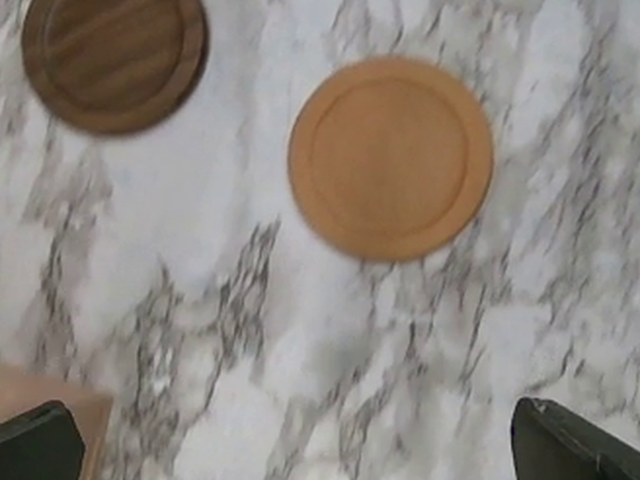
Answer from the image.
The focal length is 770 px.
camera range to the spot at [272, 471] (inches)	13.3
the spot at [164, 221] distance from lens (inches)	14.1
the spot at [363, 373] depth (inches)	13.3
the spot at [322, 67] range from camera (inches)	14.0
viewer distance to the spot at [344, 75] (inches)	13.7
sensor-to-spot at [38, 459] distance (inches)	4.9
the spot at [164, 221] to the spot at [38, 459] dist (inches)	9.4
